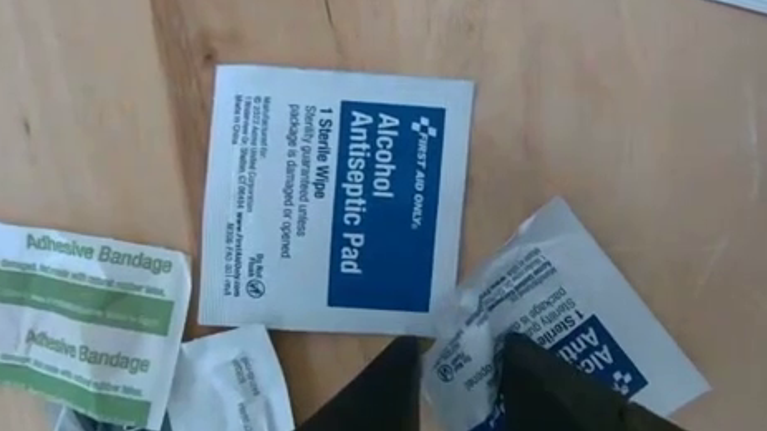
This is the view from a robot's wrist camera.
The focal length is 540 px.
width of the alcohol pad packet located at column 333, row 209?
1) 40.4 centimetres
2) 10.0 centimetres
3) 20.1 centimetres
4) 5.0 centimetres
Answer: 4) 5.0 centimetres
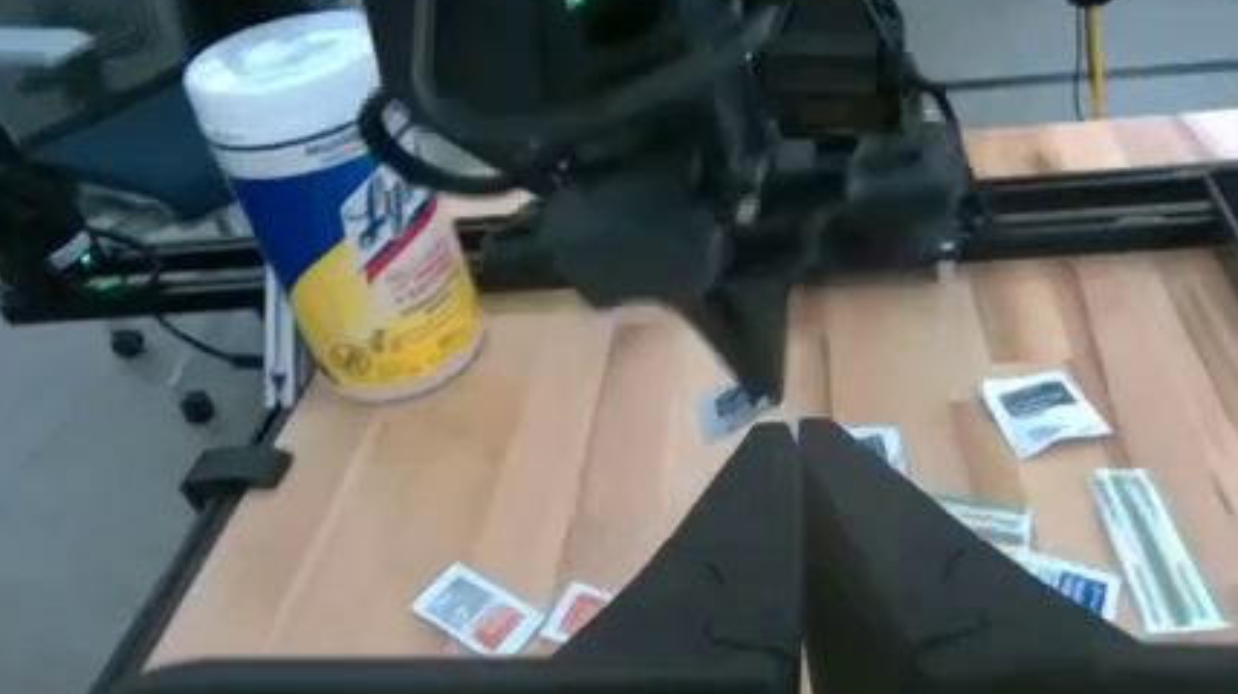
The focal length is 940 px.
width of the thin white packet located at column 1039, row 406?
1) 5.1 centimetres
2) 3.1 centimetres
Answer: 1) 5.1 centimetres
